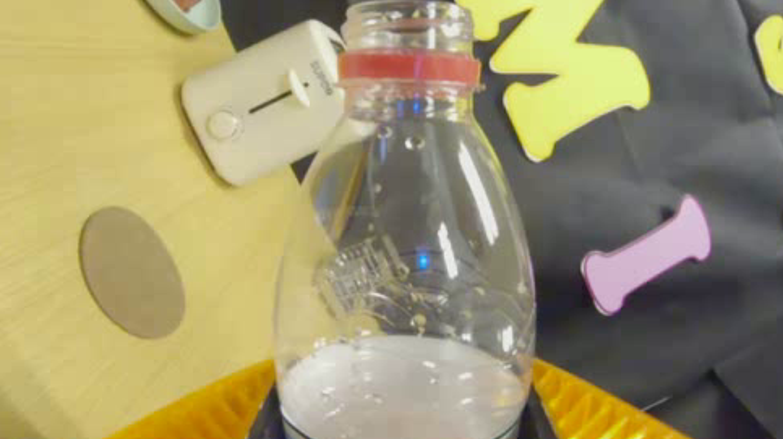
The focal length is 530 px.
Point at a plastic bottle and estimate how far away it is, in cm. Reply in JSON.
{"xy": [406, 271], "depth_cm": 9.5}
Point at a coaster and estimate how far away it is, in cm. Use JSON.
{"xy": [124, 258], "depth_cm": 30.2}
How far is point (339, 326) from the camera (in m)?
0.096
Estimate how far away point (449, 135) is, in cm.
10.4
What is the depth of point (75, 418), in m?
0.190
